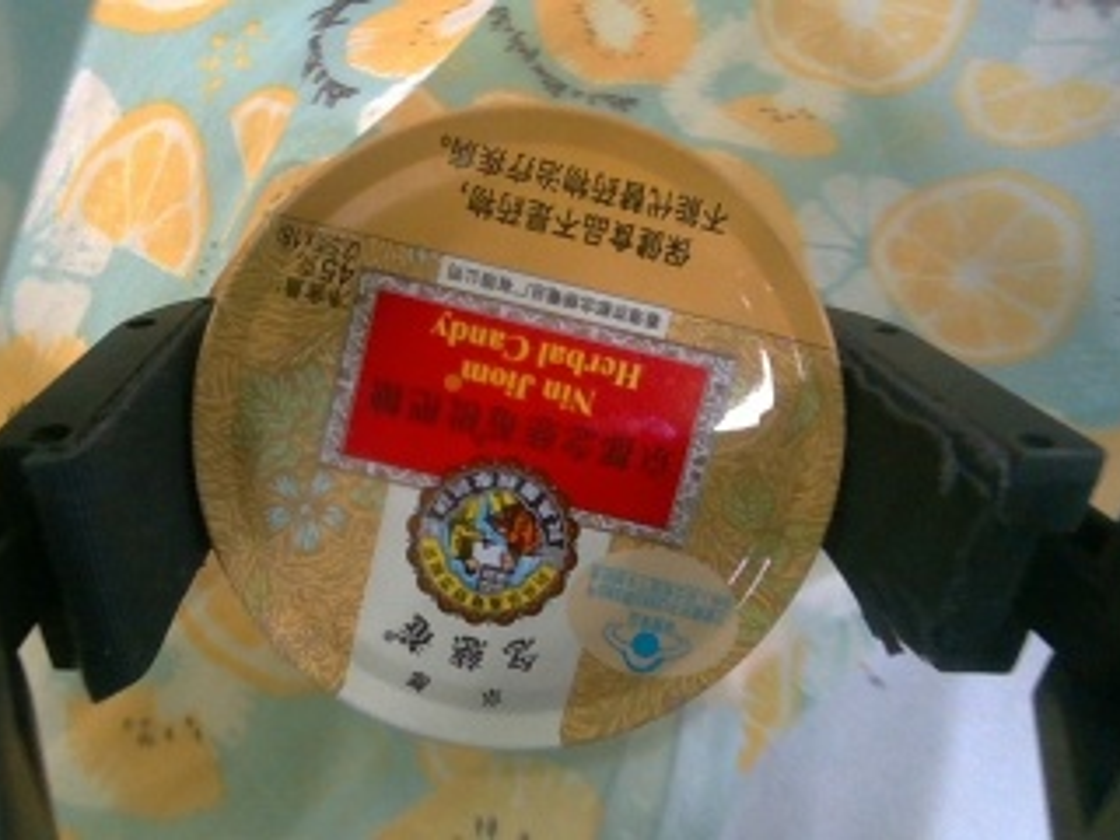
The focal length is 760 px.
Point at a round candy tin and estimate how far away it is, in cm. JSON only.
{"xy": [519, 397], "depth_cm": 7.9}
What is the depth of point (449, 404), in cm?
8.0
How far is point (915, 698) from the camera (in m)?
0.146
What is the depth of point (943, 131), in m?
0.191
